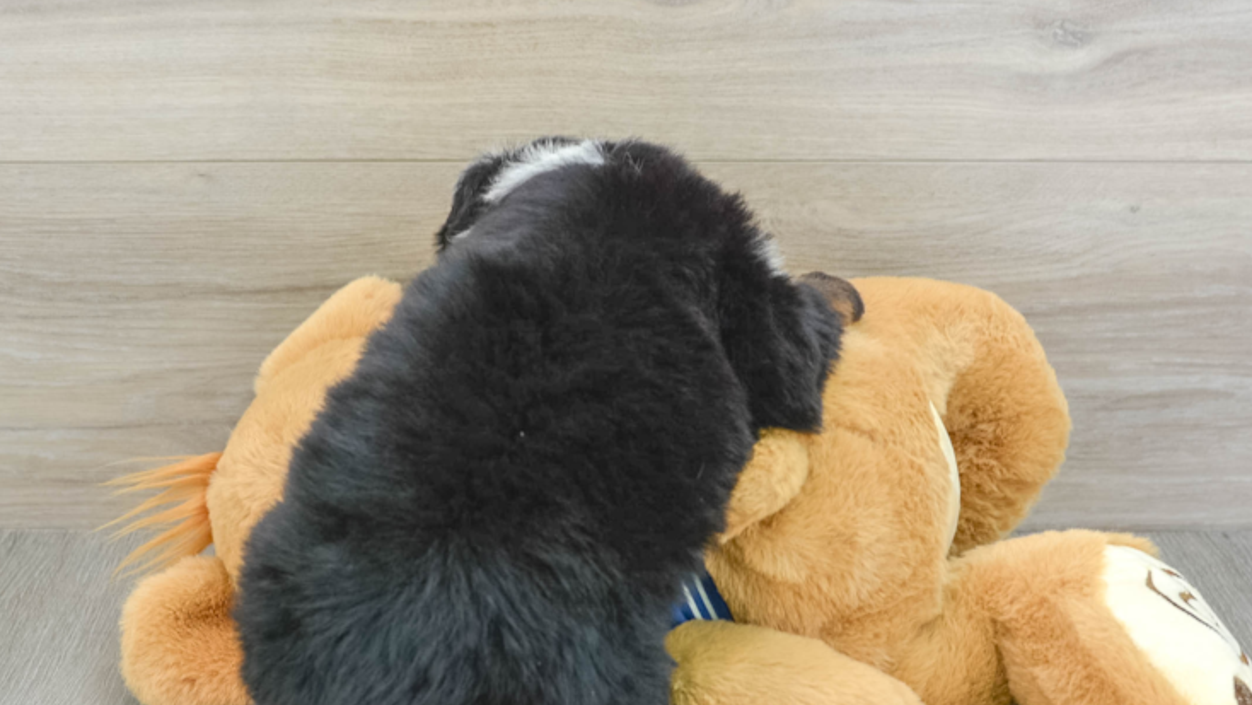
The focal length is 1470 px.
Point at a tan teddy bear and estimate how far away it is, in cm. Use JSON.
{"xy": [829, 586], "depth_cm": 58.6}
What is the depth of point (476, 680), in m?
0.495
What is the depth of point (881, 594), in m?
0.592
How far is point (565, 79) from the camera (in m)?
0.729
